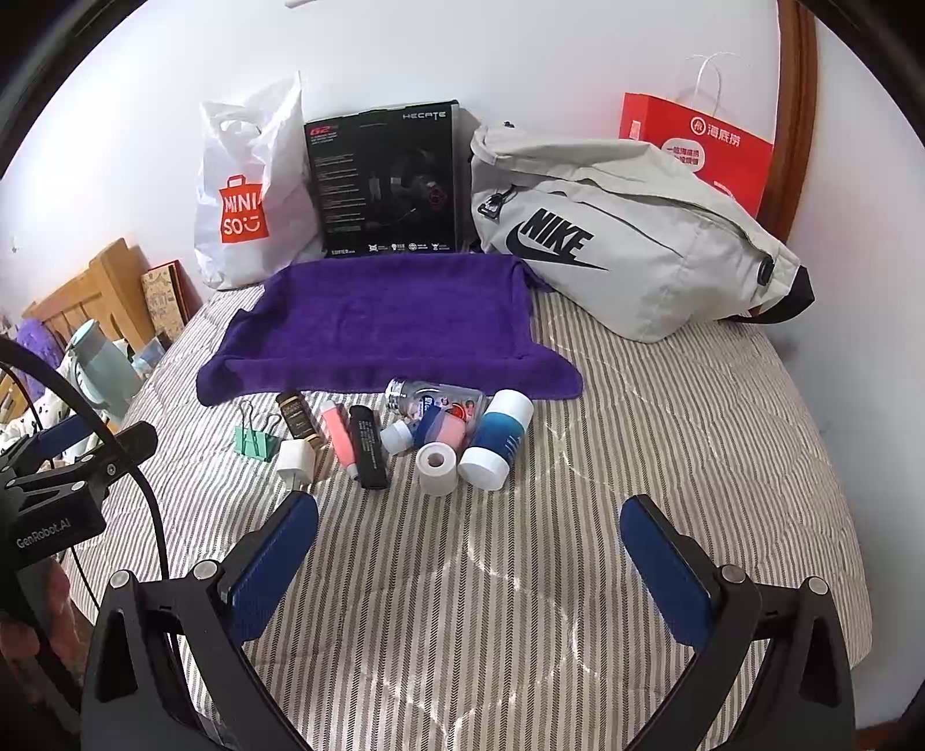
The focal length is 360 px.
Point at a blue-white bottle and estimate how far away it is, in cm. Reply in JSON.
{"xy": [498, 442], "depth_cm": 25.4}
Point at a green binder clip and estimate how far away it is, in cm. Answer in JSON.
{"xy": [255, 441], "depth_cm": 27.9}
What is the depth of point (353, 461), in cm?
26.9
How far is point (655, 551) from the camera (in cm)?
8.1
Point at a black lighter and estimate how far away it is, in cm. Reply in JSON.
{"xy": [367, 445], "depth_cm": 27.6}
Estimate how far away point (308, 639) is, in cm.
18.0
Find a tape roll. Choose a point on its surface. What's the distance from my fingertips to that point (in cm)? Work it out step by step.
Where the fingertips would meet: at (473, 491), depth ≈ 12.9 cm
Tape roll: at (437, 469), depth ≈ 24.2 cm
Ahead = object depth - fingertip depth = 24.2 - 12.9 = 11.3 cm
Right of the fingertips ≈ -2.4 cm
Down from the fingertips ≈ 1.6 cm
Total distance = √(ahead² + right² + down²) = √(11.3² + (-2.4)² + 1.6²) = 11.7 cm
